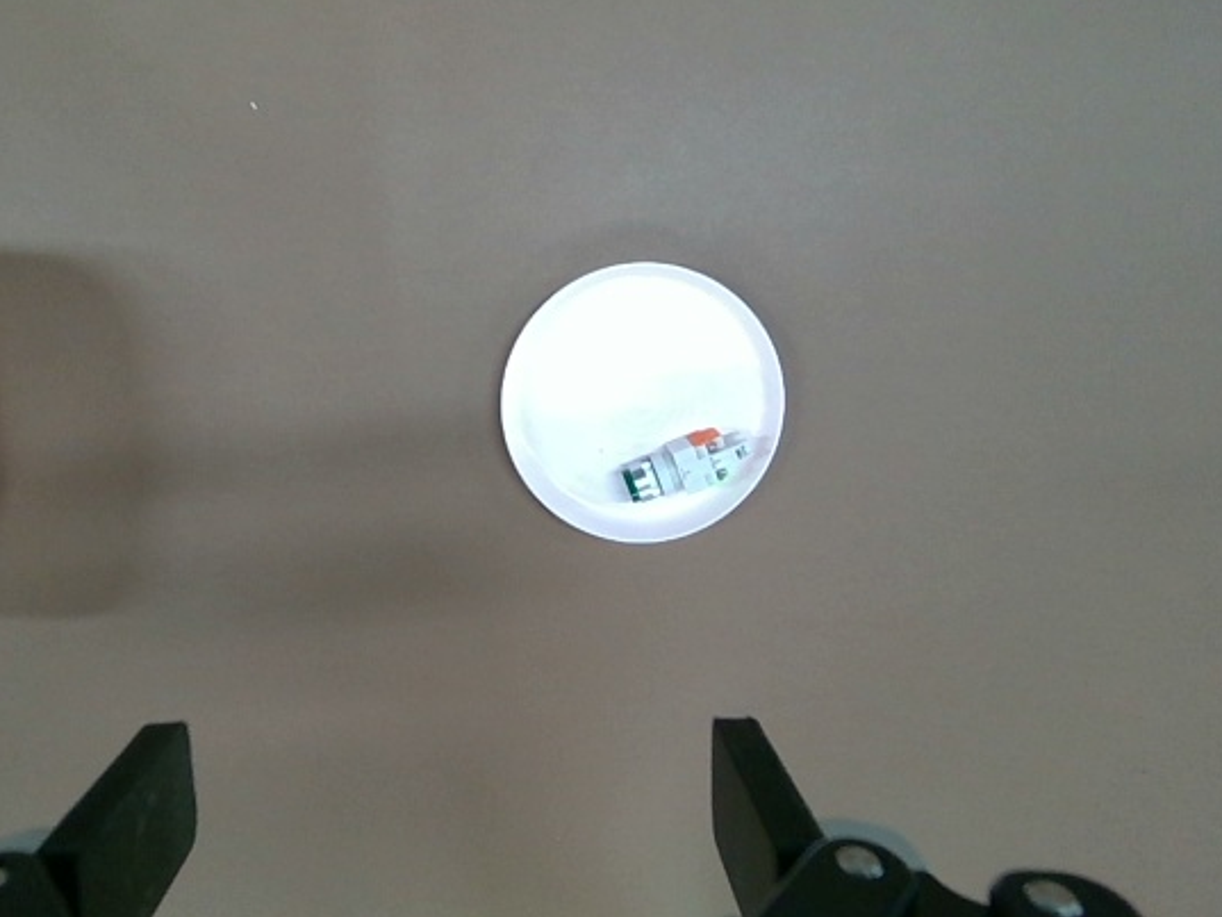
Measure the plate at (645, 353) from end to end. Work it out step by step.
Real span ≈ 18.6 cm
Endpoints: (518, 465), (770, 339)
Span in the image = sqrt((770 - 518)^2 + (465 - 339)^2) = 282 px
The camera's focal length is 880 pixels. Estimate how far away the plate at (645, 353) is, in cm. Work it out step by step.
Distance from the camera = focal length * real span / span in the image = 880 * 18.6 / 282 = 58.0 cm
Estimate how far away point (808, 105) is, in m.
0.566
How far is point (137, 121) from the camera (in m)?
0.579
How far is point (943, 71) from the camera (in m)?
0.561
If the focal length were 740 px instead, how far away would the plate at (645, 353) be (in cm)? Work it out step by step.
Distance from the camera = focal length * real span / span in the image = 740 * 18.6 / 282 = 48.8 cm
